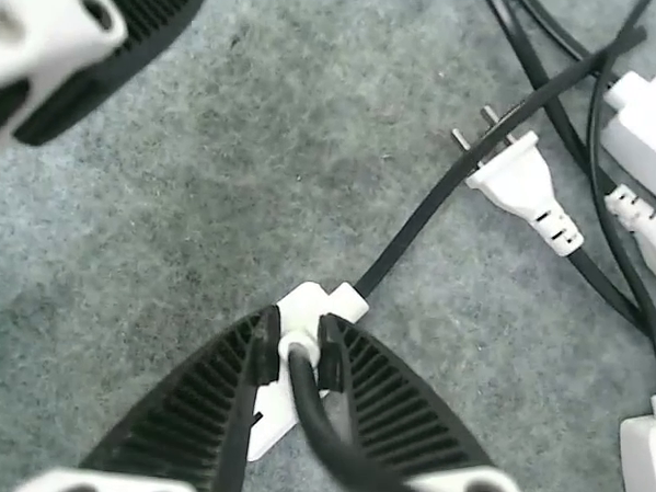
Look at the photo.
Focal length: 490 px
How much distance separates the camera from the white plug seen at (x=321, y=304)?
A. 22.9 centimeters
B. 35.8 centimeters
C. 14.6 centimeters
C
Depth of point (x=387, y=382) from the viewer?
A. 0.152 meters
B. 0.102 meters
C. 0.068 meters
B
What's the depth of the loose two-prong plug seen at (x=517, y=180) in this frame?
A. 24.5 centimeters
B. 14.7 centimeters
B
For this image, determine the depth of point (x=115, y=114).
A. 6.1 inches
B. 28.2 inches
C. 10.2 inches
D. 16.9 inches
A
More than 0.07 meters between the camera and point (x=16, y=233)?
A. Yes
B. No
A
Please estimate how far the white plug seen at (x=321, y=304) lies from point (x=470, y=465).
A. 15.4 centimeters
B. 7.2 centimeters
B
